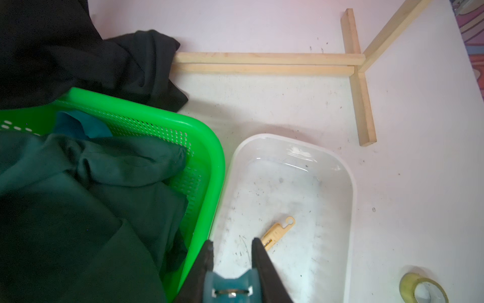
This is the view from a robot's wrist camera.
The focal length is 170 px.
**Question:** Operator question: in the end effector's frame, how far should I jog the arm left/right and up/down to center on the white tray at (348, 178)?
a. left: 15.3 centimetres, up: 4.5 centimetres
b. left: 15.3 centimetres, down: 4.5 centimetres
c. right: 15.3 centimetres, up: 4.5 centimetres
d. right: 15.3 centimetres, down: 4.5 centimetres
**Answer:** d

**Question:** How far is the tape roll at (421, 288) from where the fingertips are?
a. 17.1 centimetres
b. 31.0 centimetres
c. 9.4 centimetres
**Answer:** b

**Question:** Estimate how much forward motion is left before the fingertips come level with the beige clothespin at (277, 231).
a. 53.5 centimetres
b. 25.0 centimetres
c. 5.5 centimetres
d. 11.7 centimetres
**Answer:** d

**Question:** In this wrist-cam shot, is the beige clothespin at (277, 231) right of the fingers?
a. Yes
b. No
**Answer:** a

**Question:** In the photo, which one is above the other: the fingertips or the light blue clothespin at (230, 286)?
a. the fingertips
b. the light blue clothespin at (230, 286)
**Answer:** a

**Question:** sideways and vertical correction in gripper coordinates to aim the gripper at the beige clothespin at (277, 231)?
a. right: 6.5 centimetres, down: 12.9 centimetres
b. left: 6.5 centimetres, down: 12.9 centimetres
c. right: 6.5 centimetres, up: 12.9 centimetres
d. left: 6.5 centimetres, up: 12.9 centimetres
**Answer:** a

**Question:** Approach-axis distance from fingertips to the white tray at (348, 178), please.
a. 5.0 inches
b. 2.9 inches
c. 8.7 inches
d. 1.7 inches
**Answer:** a

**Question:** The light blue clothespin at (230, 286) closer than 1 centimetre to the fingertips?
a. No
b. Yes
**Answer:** a

